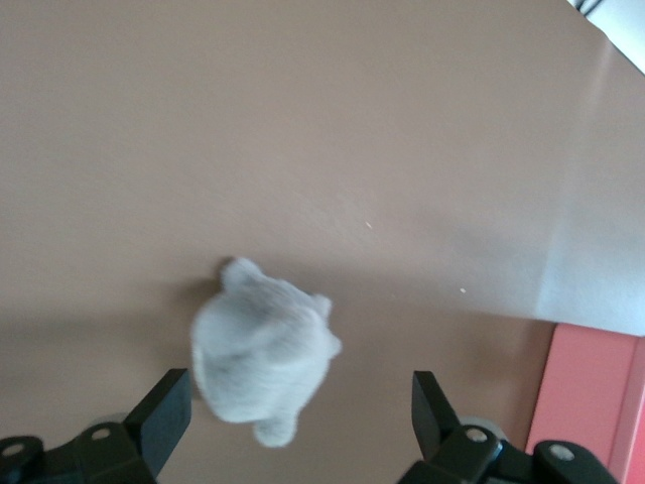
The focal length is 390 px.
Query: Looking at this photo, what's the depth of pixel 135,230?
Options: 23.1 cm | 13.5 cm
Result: 23.1 cm
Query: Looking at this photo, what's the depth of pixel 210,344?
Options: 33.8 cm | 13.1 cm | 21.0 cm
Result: 21.0 cm
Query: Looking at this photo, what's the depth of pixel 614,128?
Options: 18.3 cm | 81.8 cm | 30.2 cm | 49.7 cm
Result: 49.7 cm
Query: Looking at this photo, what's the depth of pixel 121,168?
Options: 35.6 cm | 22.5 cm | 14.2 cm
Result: 22.5 cm
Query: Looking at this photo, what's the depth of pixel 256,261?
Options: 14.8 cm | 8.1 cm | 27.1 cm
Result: 27.1 cm
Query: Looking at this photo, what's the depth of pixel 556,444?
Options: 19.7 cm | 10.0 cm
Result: 10.0 cm
